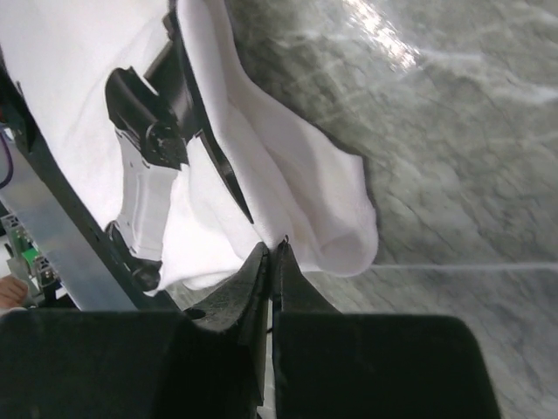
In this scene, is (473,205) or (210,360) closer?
(210,360)

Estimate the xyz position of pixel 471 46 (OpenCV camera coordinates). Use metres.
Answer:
(0.059, -0.050, 0.103)

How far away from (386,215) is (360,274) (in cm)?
4.1

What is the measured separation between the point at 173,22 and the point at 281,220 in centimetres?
8.9

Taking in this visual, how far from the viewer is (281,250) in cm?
13.4

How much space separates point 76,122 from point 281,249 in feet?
0.624

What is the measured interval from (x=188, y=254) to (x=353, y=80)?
0.503 feet

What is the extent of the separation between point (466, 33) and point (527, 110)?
30 mm

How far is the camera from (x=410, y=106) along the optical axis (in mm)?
123

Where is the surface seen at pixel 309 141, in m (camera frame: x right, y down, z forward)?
(0.014, -0.030, 0.151)

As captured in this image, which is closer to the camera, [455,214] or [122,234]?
[455,214]

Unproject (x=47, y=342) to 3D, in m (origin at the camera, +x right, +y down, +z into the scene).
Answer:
(-0.022, 0.013, 0.033)

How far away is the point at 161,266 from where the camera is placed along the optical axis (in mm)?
255

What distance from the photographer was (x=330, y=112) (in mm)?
146

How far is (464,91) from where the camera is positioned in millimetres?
110

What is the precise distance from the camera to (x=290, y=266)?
0.374 ft

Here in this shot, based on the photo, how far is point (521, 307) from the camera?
129 millimetres

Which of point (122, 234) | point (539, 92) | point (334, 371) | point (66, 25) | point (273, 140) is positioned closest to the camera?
point (334, 371)

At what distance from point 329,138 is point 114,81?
0.425 feet

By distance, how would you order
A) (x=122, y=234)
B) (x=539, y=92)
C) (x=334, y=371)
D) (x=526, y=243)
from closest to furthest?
1. (x=334, y=371)
2. (x=539, y=92)
3. (x=526, y=243)
4. (x=122, y=234)

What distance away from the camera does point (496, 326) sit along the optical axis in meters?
0.139

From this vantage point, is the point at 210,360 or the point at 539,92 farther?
the point at 539,92

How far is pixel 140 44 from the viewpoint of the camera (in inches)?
6.73
